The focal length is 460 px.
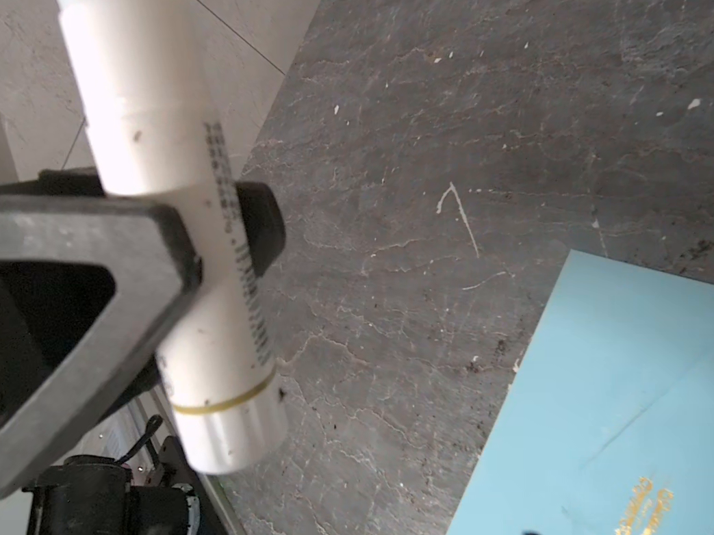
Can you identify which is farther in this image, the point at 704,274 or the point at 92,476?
the point at 92,476

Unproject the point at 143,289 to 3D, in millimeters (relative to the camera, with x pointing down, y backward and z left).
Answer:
(4, -80, 38)

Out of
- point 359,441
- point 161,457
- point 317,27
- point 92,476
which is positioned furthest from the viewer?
point 317,27

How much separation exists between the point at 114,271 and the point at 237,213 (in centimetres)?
2.6

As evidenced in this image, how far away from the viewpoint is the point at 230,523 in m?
0.41

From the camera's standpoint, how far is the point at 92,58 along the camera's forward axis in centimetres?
8.0

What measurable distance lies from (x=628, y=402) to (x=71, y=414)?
250 mm

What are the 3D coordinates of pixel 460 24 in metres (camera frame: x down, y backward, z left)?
(-0.201, -0.423, -0.091)

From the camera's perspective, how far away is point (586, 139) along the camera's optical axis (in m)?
0.31

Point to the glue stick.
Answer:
[169,199]

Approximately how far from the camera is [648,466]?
22.5 cm

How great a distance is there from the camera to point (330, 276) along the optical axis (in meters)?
0.43

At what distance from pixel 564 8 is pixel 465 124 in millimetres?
100

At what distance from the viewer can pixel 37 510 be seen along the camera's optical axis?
34.8 centimetres

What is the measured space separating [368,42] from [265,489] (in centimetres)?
44.1

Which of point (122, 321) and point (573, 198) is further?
point (573, 198)

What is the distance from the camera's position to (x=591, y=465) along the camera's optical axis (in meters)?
0.24

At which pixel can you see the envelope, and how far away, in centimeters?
(638, 411), 23.6 centimeters

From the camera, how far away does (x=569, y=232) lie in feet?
0.96
